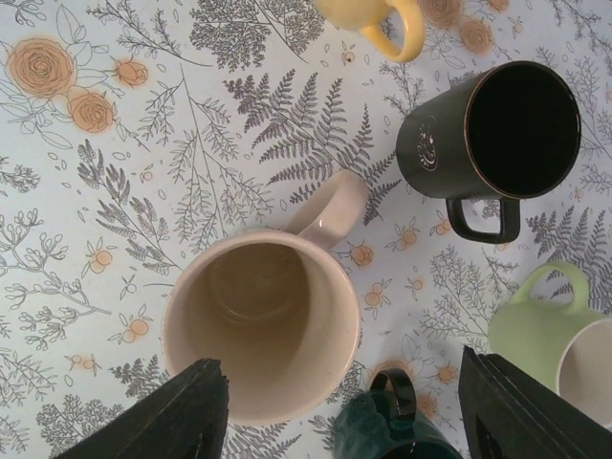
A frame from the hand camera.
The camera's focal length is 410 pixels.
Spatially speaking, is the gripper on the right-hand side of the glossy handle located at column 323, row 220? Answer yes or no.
Yes
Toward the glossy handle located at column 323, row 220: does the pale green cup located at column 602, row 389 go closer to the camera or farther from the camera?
closer
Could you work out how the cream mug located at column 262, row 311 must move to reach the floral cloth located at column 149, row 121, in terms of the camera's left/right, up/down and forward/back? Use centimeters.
left 7.9, up 14.1 and back 1.9
